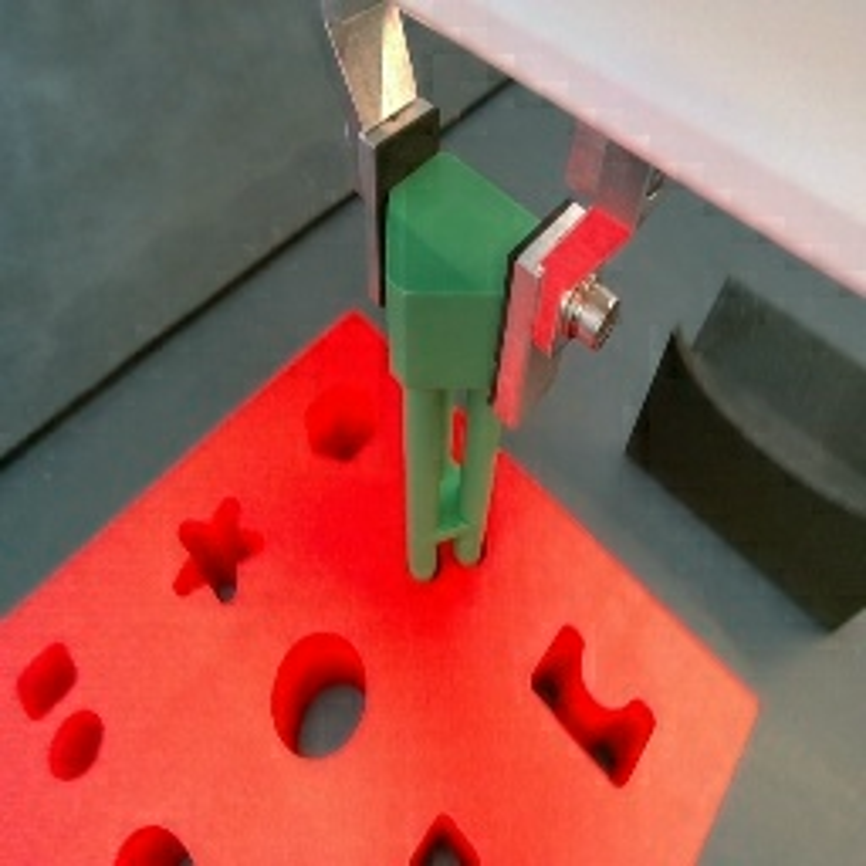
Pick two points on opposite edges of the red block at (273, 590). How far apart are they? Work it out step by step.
Physical span ~ 24.6 cm
Edge pixels: (35, 590), (644, 590)
Apparent span = 644 - 35 = 609 px
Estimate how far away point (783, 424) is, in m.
0.300
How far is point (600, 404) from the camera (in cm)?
31.8
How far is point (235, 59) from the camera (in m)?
0.355
